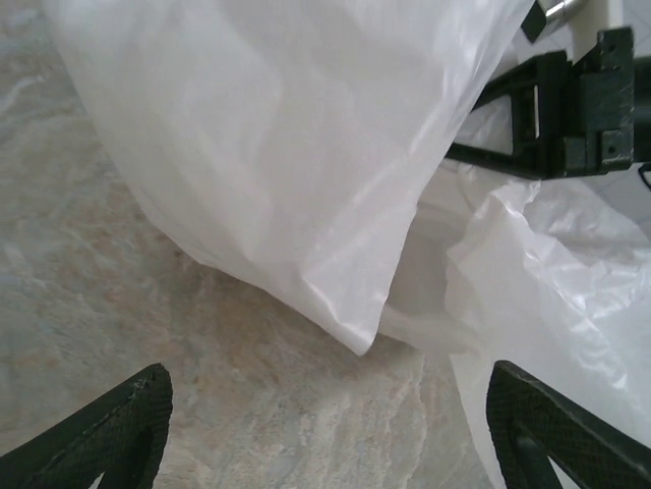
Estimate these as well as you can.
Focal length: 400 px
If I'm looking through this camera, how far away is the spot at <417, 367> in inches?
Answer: 13.3 inches
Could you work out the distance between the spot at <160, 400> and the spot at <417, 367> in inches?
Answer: 11.2 inches
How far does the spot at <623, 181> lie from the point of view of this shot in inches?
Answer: 23.5 inches
